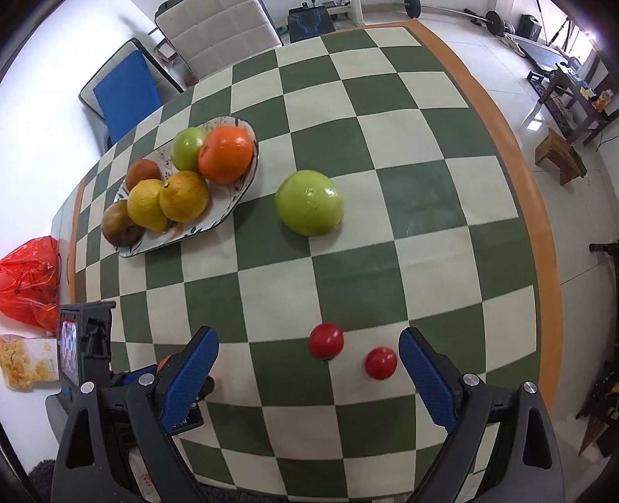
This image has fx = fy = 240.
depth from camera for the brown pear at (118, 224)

Roughly 23.1 centimetres.

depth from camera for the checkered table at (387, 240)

Roughly 21.0 centimetres.

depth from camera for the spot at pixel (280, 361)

Roughly 22.0 centimetres.

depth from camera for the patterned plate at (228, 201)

Roughly 24.0 centimetres.

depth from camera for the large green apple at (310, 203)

Roughly 18.8 centimetres.

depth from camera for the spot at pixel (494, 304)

Roughly 17.6 centimetres.

